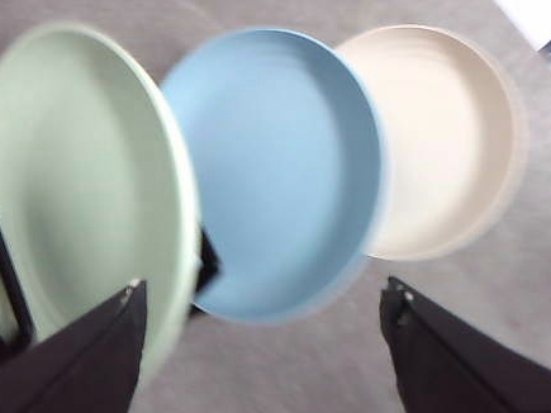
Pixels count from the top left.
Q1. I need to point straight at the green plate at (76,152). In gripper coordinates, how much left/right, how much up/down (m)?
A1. To center the green plate at (76,152) on the tool axis, the gripper moves 0.110 metres left and 0.030 metres down.

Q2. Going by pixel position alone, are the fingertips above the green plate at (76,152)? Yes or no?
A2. No.

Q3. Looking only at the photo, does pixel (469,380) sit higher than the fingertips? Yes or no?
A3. No.

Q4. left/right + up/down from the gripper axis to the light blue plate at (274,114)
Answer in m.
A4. It's 0.006 metres right and 0.027 metres down in the gripper's frame.

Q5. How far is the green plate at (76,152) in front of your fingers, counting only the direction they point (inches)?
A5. About 8.1 inches, forward only.

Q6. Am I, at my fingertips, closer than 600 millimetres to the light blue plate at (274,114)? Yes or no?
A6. yes

